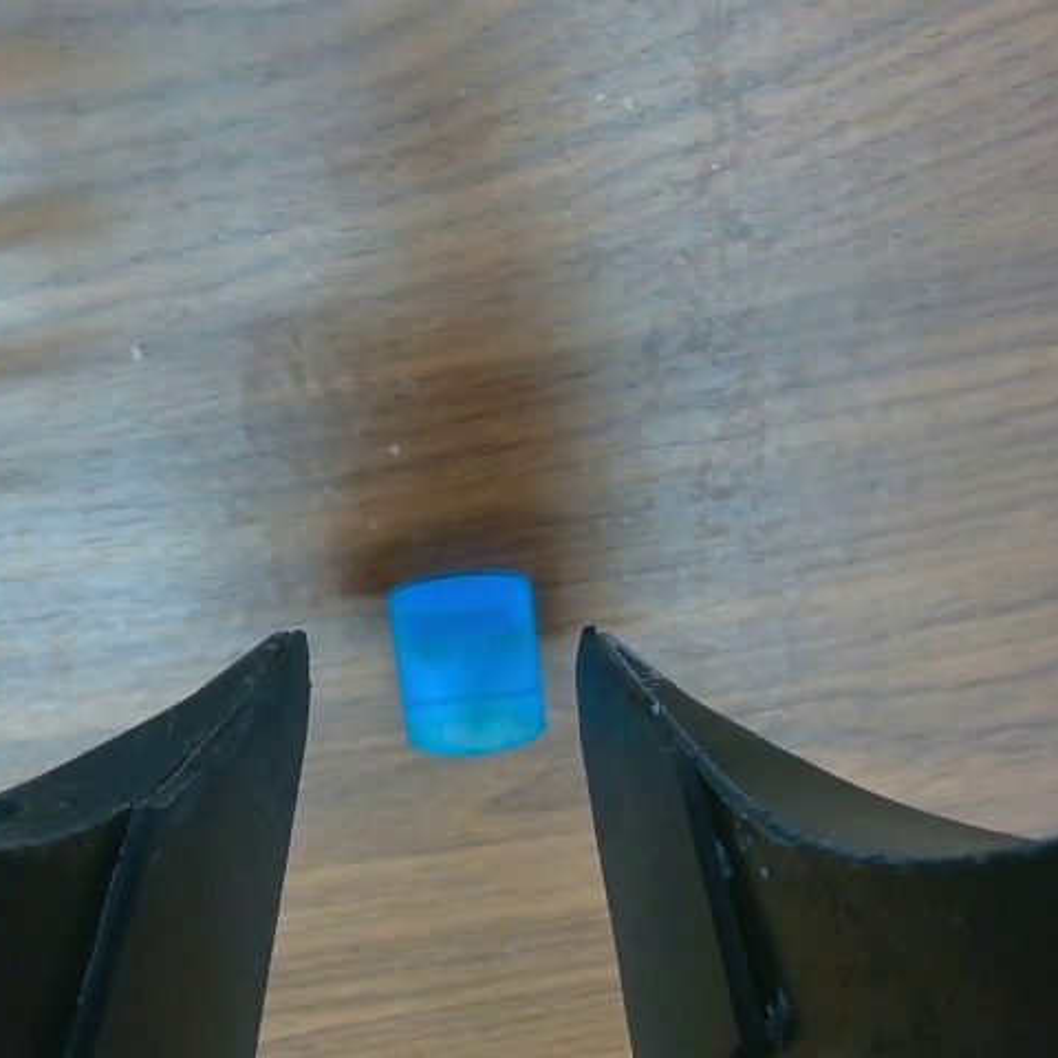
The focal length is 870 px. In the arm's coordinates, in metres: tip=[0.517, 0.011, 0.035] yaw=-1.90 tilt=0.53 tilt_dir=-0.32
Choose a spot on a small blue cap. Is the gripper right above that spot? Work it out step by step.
Small blue cap: at (468, 662)
Spot straight below the gripper: (439, 634)
Error right in the image ≈ 0.005 m
Error up in the image ≈ -0.005 m
Image right, in the arm's axes = (cos(yaw), sin(yaw)) = (cos(-1.90), sin(-1.90)) = (-0.323, -0.946)
Image up, in the arm's axes = (-sin(yaw), cos(yaw)) = (0.946, -0.323)
Move = error right * image right + error up * image up = 0.005 * (-0.323, -0.946) + (-0.005) * (0.946, -0.323) = (-0.006, -0.003) m
Target = tip + move = (0.517, 0.011) + (-0.006, -0.003) = (0.511, 0.008) m
Distance to move = sqrt((-0.006)^2 + (-0.003)^2) = 0.007 m
Lined up (within 0.02 m)? 0.007 < 0.02, so yes
